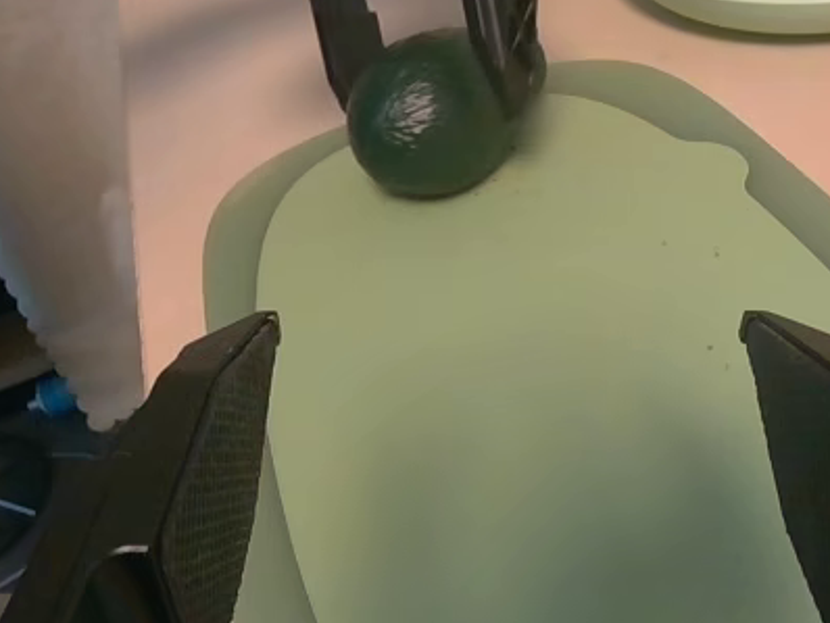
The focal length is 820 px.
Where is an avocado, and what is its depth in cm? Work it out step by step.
Position in the image: (432, 132)
Edge pixels: (387, 50), (463, 191)
Size in the image = sqrt((463 - 387)^2 + (191 - 50)^2) = 160 px
True size: about 6.1 cm
Depth = focal length * true size / size in the image = 820 * 6.1 / 160 = 31.3 cm
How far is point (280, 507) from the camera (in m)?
0.24
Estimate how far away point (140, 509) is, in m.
0.08
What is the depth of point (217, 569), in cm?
9.7
